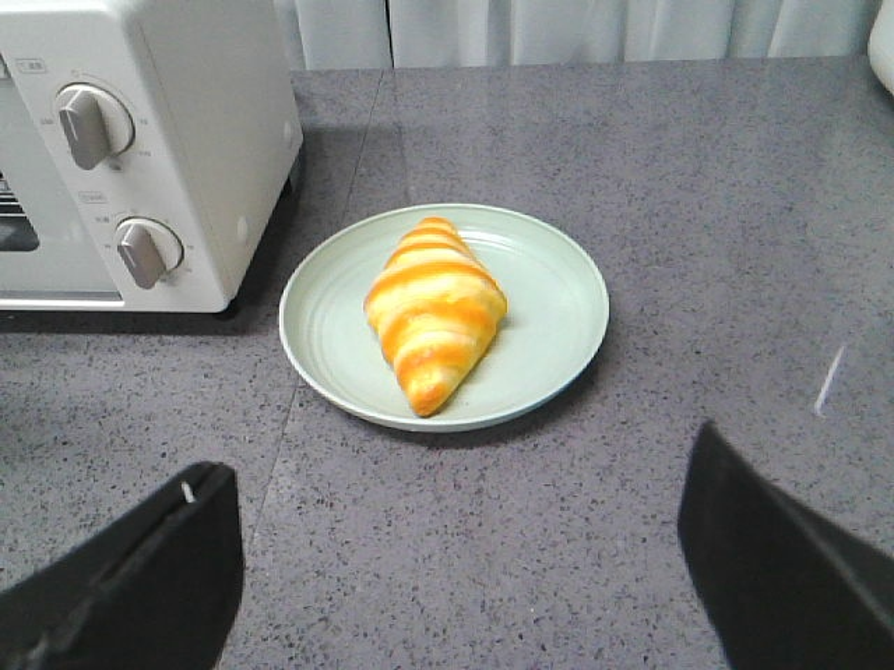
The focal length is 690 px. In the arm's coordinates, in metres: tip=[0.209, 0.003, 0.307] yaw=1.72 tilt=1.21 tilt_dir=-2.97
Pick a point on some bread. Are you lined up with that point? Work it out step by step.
Bread: at (436, 306)
Spot straight below the gripper: below the image
Gap right in the image ≈ -0.019 m
Gap up in the image ≈ 0.225 m
Image right, in the arm's axes = (cos(yaw), sin(yaw)) = (cos(1.72), sin(1.72)) = (-0.149, 0.989)
Image up, in the arm's axes = (-sin(yaw), cos(yaw)) = (-0.989, -0.149)
Move = gap right × image right + gap up × image up = -0.019 × (-0.149, 0.989) + 0.225 × (-0.989, -0.149) = (-0.220, -0.052) m
Target = tip + move = (0.209, 0.003) + (-0.220, -0.052) = (-0.011, -0.049) m
Length of the move = √((-0.220)² + (-0.052)²) = 0.226 m
Lined up (within 0.02 m)? 0.226 ≥ 0.02, so no
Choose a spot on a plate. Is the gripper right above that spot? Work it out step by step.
Plate: at (551, 334)
Spot straight below the gripper: below the image
Gap right in the image ≈ 0.047 m
Gap up in the image ≈ 0.241 m
Image right, in the arm's axes = (cos(yaw), sin(yaw)) = (cos(1.72), sin(1.72)) = (-0.149, 0.989)
Image up, in the arm's axes = (-sin(yaw), cos(yaw)) = (-0.989, -0.149)
Move = gap right × image right + gap up × image up = 0.047 × (-0.149, 0.989) + 0.241 × (-0.989, -0.149) = (-0.245, 0.011) m
Target = tip + move = (0.209, 0.003) + (-0.245, 0.011) = (-0.036, 0.014) m
Length of the move = √((-0.245)² + 0.011²) = 0.245 m
Lined up (within 0.02 m)? 0.245 ≥ 0.02, so no
